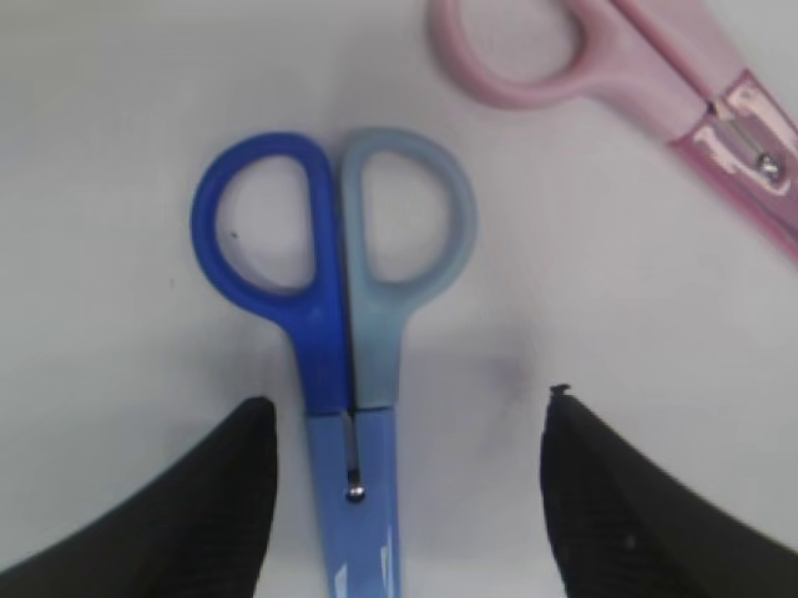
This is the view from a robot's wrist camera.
Looking through the camera, which side of the blue scissors seen at <343, 338> does the pink scissors seen at <648, 64> sit on, right or left?
right
In 'from the camera, the blue scissors seen at <343, 338> is on the ___ of the pink scissors seen at <648, 64>', which option is correct, right or left?
left
